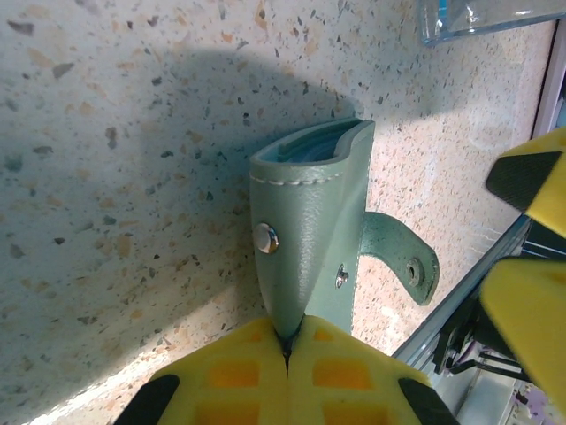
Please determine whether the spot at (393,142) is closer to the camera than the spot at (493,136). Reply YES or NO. YES.
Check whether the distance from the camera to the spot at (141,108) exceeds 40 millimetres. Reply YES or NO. YES.
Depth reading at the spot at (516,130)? 326 millimetres or so.
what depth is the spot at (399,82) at Around 143 millimetres.
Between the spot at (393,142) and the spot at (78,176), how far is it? Just about 129 millimetres.
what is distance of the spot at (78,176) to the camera 67 millimetres from the camera.
